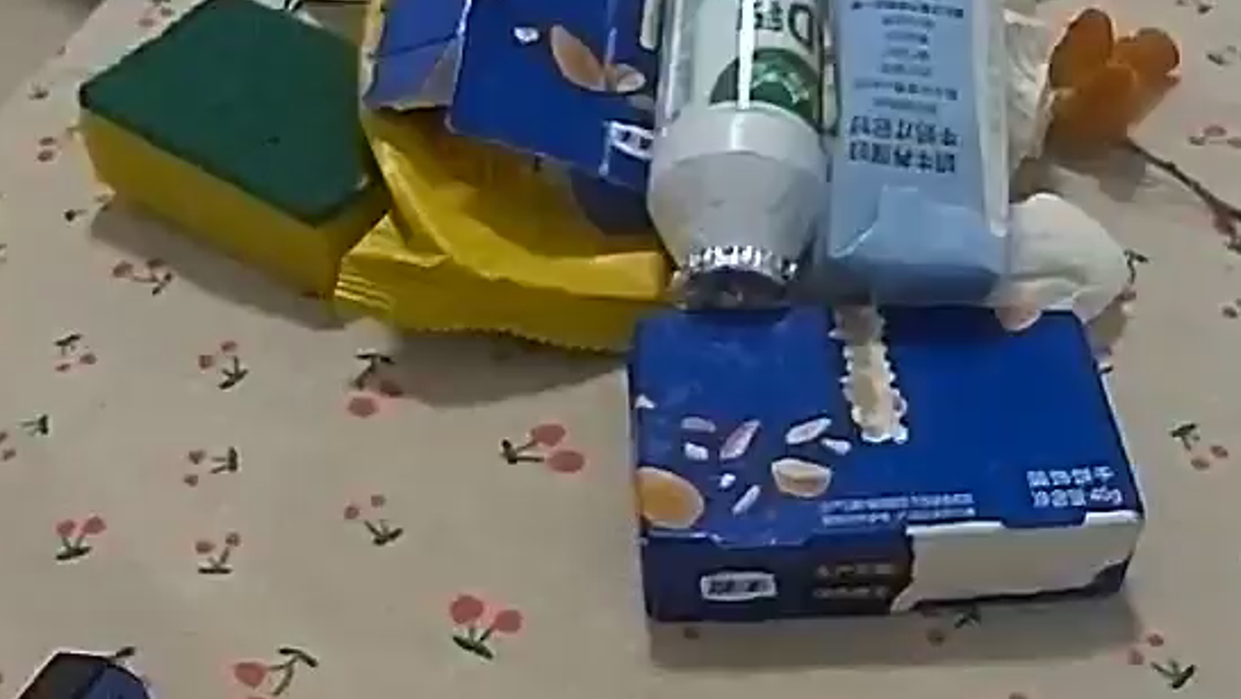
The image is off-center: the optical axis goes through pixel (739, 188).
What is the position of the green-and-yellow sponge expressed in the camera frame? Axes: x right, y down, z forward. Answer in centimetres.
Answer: -12.4, -3.3, 31.7
